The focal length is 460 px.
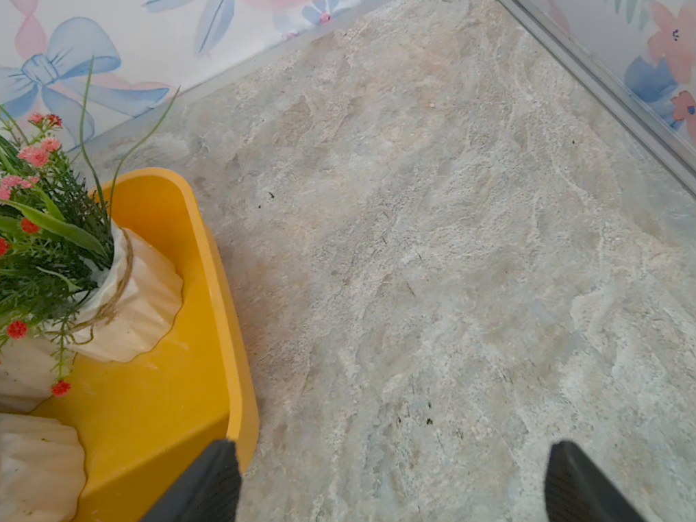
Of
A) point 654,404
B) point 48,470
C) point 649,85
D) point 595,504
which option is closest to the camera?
point 595,504

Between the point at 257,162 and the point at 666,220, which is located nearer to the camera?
the point at 666,220

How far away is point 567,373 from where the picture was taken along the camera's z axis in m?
0.346

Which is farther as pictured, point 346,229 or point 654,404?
point 346,229

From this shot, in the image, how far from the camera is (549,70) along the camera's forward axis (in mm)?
463

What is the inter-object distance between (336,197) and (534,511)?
11.40 inches

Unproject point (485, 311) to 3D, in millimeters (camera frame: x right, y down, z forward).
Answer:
(114, 37, 377)

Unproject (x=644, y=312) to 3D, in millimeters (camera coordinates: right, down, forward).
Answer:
(236, 38, 348)

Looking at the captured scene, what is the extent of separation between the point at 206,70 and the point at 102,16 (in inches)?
4.00

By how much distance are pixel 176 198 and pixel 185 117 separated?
152mm

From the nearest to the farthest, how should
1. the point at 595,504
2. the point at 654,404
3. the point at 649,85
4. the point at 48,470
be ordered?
the point at 595,504 → the point at 654,404 → the point at 48,470 → the point at 649,85

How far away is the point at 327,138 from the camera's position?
0.489 metres

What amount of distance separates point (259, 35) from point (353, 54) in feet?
0.361

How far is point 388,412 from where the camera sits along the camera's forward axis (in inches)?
14.41

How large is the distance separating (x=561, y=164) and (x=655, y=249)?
0.352 ft

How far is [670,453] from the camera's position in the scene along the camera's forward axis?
1.024 ft

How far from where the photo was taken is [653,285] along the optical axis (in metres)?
0.354

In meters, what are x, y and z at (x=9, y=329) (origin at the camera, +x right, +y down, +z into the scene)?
(-0.217, 0.038, 0.333)

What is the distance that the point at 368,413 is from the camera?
0.370 m

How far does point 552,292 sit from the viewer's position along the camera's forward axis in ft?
1.213

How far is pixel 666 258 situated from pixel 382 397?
0.845ft

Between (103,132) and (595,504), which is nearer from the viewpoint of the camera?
(595,504)

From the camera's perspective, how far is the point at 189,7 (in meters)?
0.449
